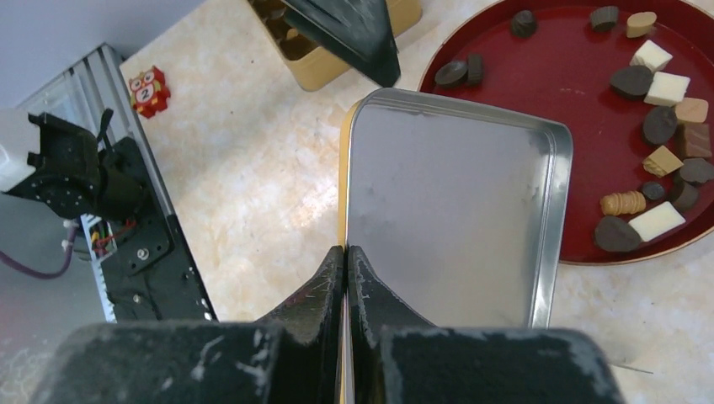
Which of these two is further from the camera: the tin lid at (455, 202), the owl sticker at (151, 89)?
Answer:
owl sticker
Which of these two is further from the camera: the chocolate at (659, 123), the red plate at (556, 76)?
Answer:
red plate
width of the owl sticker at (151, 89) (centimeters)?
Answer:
5.5
